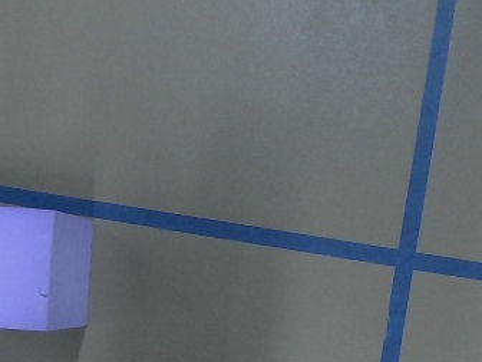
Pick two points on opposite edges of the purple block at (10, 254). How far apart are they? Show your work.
Real size: about 5.9 cm
Edge pixels: (6, 328), (14, 208)
Size in the image = sqrt((14 - 6)^2 + (328 - 208)^2) = 120 px
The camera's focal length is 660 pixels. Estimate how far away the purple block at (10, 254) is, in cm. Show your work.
Depth = focal length * real size / size in the image = 660 * 5.9 / 120 = 32.5 cm
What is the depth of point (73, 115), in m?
0.388
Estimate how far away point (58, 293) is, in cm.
33.5
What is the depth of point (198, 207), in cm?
38.0
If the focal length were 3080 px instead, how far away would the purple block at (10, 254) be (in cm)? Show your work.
Depth = focal length * real size / size in the image = 3080 * 5.9 / 120 = 151.4 cm
